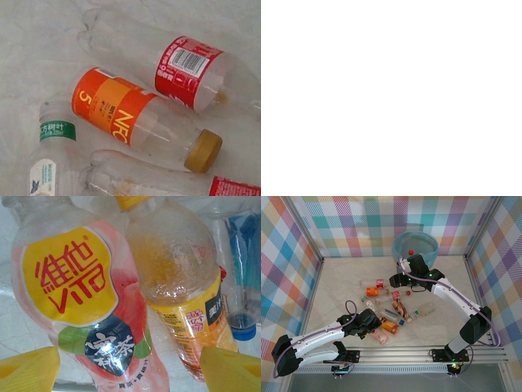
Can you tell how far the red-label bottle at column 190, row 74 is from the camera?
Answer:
12.7 in.
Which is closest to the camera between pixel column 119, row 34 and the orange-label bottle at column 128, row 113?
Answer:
The orange-label bottle at column 128, row 113.
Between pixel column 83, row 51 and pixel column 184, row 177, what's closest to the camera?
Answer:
Pixel column 184, row 177.
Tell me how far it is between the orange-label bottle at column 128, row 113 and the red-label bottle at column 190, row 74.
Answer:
2.6 in.
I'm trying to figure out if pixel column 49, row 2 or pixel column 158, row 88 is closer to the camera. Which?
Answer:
Pixel column 158, row 88.
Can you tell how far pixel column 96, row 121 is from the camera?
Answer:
13.7 in.
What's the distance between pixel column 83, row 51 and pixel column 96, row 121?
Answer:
5.3 in.
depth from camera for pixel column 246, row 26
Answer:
15.4 in.
